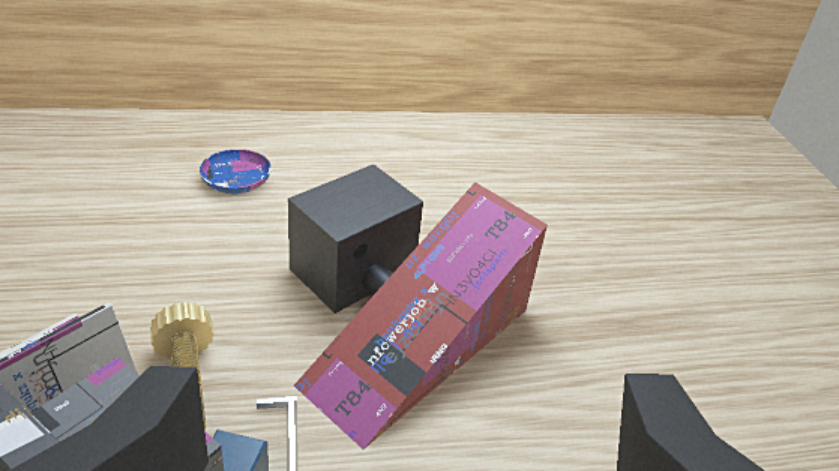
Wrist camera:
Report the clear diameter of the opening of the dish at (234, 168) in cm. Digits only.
5.9
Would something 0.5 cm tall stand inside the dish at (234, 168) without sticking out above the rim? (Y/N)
Y
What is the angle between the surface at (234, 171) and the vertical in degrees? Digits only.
90
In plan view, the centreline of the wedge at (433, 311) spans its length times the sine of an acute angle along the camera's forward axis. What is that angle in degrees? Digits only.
47
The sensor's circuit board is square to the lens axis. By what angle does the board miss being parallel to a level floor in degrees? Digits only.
50
